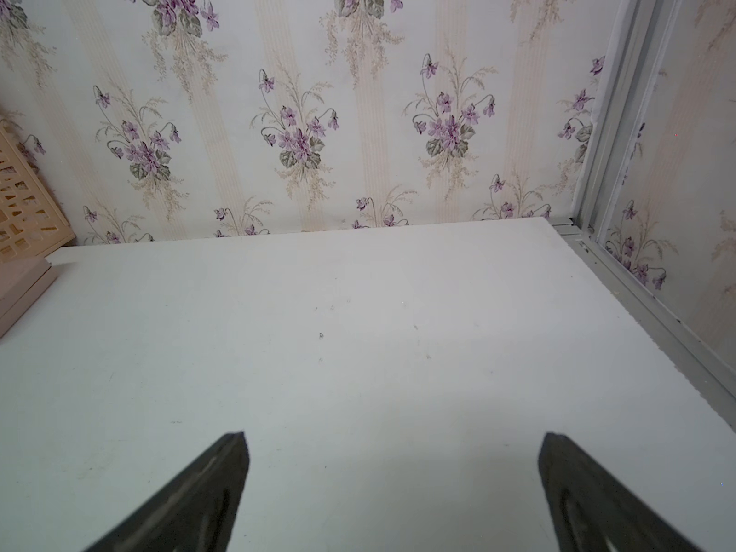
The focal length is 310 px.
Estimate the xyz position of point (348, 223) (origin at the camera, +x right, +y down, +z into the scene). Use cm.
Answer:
(-3.0, -8.4, 52.9)

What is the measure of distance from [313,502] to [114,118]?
54.8cm

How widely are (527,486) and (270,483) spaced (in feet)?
0.519

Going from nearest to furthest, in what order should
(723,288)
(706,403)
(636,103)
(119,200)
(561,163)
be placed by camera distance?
1. (706,403)
2. (723,288)
3. (636,103)
4. (561,163)
5. (119,200)

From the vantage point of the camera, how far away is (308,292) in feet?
1.174

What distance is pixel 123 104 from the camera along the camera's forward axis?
0.457m

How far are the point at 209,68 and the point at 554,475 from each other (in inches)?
21.21

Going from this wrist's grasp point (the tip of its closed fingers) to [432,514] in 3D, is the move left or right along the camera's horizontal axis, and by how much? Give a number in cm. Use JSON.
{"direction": "right", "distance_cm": 3.0}

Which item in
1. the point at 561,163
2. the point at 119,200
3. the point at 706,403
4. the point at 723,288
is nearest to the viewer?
the point at 706,403

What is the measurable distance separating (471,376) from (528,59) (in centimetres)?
40.1

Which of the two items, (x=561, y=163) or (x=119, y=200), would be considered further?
(x=119, y=200)

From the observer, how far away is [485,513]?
17.2cm

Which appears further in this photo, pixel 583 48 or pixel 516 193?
pixel 516 193

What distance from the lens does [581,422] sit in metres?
0.204

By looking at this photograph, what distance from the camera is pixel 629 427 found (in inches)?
7.75

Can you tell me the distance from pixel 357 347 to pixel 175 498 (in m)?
0.211

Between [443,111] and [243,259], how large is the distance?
34.3 cm

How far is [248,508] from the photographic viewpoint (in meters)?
0.192

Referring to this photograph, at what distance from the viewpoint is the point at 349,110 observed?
44.8 cm

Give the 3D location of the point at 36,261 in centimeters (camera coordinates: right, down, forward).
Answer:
(-42.7, -1.7, 43.0)

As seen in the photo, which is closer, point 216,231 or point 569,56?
point 569,56

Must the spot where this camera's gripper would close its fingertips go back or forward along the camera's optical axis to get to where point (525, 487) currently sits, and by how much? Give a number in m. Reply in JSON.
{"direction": "forward", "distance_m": 0.084}

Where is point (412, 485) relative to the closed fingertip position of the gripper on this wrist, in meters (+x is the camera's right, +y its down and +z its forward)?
(0.021, 0.069, 0.093)

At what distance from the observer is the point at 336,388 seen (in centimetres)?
25.1

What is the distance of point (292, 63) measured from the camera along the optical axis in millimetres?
424

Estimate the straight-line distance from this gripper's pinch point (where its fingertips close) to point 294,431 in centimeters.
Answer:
15.3

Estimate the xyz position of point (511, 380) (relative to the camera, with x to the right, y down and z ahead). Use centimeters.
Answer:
(11.3, 7.6, 23.7)
